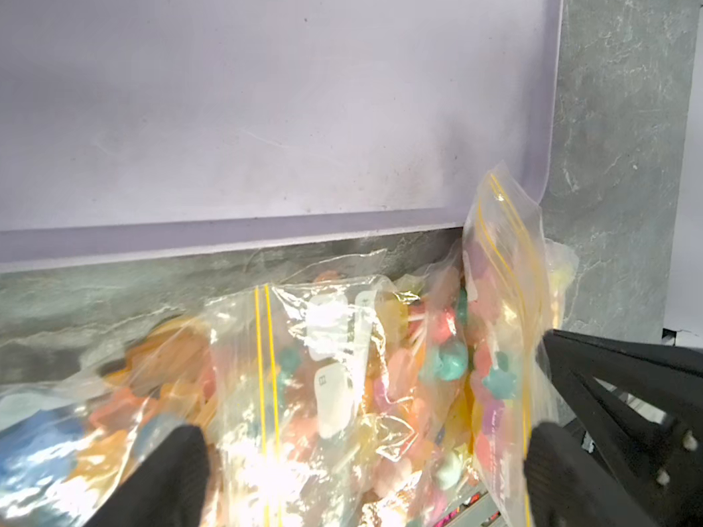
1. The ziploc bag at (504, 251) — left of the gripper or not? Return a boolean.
False
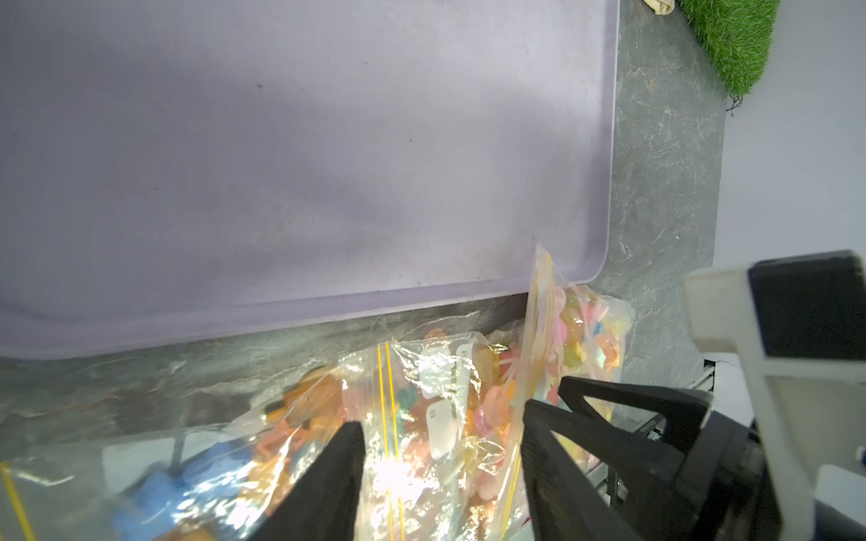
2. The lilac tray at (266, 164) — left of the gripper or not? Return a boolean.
True
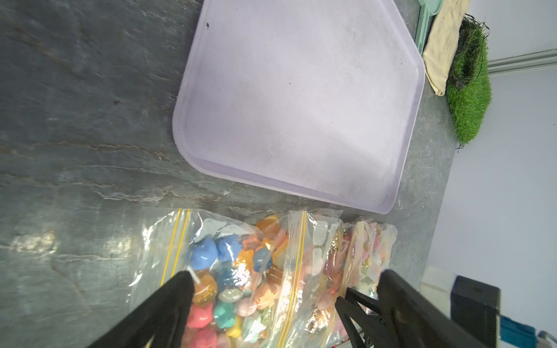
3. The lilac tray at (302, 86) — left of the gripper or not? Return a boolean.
False
